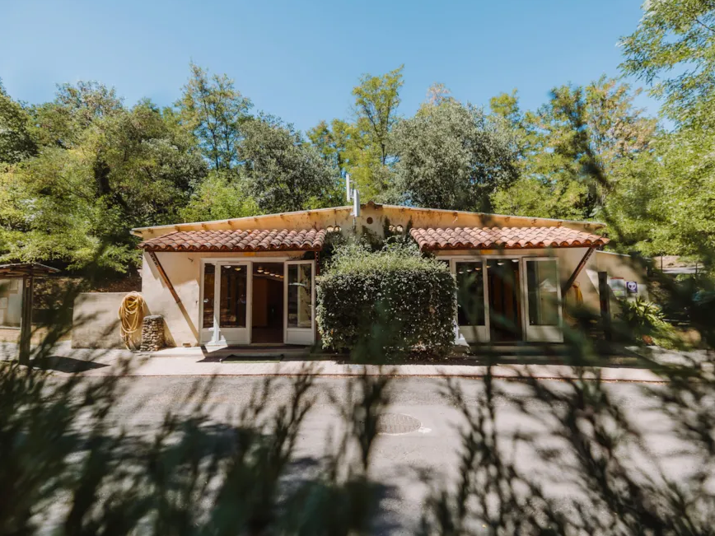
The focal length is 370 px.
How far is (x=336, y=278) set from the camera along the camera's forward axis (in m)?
9.78

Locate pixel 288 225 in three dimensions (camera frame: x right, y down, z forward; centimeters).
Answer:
(-241, -152, 1300)

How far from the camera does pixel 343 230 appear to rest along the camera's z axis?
499 inches

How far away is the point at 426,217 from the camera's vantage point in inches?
497

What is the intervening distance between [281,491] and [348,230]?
1159 centimetres

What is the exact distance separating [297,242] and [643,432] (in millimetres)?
10394

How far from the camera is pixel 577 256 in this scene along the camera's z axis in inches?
399

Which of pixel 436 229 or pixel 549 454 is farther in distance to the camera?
pixel 436 229

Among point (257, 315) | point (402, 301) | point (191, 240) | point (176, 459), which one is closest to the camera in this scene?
point (176, 459)

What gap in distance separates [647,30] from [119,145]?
2460cm

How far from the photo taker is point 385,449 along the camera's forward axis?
4.55 meters

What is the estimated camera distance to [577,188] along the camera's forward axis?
2622 millimetres

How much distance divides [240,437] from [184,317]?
12.3 m

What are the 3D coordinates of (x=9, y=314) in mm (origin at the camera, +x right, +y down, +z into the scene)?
(-1423, 187, 1552)

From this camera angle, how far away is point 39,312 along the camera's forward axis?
61.5 inches

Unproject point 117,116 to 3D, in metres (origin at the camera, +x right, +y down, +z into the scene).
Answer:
(-14.34, -9.09, 22.36)

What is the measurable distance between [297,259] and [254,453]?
11.0m

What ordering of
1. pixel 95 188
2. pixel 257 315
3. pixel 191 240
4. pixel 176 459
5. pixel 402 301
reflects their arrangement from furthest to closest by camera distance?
1. pixel 95 188
2. pixel 257 315
3. pixel 191 240
4. pixel 402 301
5. pixel 176 459

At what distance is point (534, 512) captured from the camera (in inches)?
62.9

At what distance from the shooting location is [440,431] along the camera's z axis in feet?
16.3

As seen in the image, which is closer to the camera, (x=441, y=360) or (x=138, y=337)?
(x=441, y=360)

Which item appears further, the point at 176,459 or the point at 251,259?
the point at 251,259

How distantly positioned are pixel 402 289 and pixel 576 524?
759 cm
